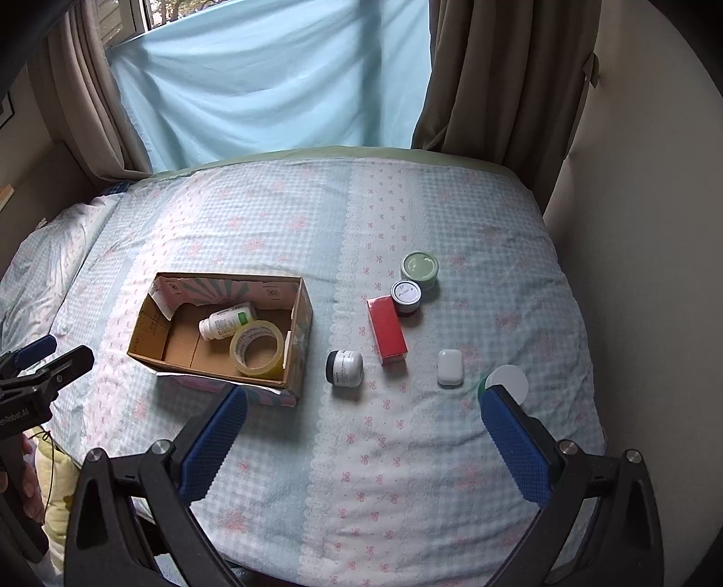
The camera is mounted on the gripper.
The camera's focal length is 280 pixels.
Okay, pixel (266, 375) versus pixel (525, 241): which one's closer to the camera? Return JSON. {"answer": "pixel (266, 375)"}
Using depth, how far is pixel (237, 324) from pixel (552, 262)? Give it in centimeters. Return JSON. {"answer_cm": 69}
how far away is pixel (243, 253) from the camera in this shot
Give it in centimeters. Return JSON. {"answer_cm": 57}
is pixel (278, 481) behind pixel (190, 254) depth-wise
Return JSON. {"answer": false}
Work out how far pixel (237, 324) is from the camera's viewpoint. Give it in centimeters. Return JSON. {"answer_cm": 44}
